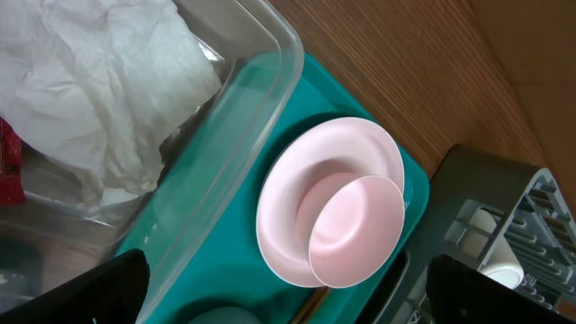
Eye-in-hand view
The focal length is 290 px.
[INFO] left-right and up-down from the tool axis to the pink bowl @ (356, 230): Right 8 centimetres, down 15 centimetres.
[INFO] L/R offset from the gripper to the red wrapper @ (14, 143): Left 16 centimetres.
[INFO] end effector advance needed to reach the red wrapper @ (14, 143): 9 centimetres.
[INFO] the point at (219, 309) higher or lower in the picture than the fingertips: Lower.
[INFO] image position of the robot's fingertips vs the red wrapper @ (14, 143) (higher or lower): Lower.
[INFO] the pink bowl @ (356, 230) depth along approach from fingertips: 20 centimetres.
